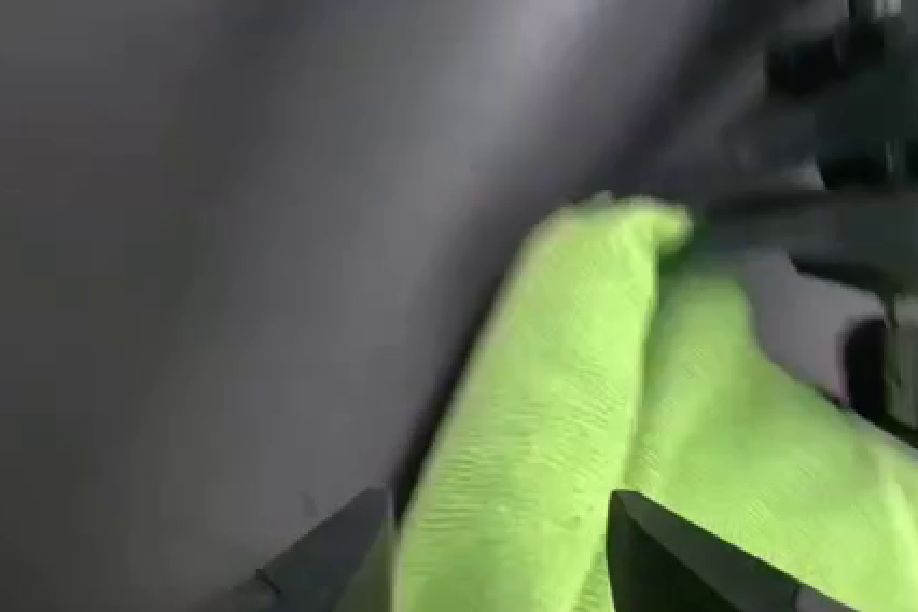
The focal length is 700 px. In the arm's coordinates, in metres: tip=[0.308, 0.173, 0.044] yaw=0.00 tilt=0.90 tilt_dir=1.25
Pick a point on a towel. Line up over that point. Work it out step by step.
Towel: pixel (623, 391)
Going straight down, the gripper lands at: (405, 572)
Offset right in the image ≈ 0.051 m
Offset up in the image ≈ 0.046 m
Image right, in the arm's axes = (cos(yaw), sin(yaw)) = (cos(0.00), sin(0.00)) = (1.000, 0.000)
Image up, in the arm's axes = (-sin(yaw), cos(yaw)) = (0.000, 1.000)
Move = offset right × image right + offset up × image up = 0.051 × (1.000, 0.000) + 0.046 × (0.000, 1.000) = (0.051, 0.046) m
New position = tip + move = (0.308, 0.173) + (0.051, 0.046) = (0.359, 0.219) m
Length of the move = √(0.051² + 0.046²) = 0.069 m
Lined up already (within 0.02 m)? 0.069 ≥ 0.02, so no
